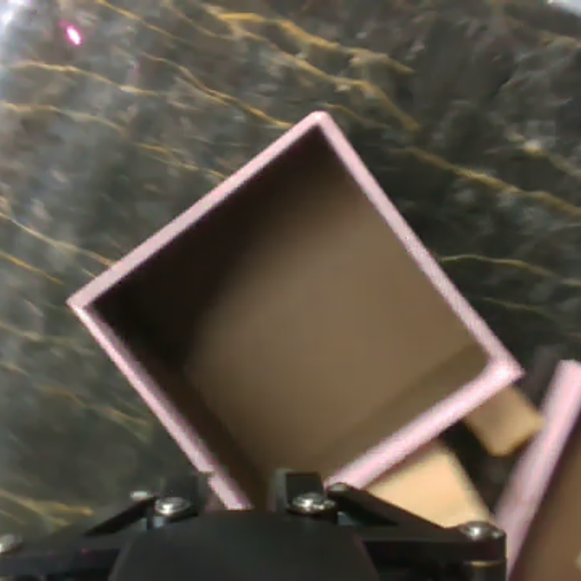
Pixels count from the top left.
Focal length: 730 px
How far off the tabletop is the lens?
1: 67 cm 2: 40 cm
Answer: 2
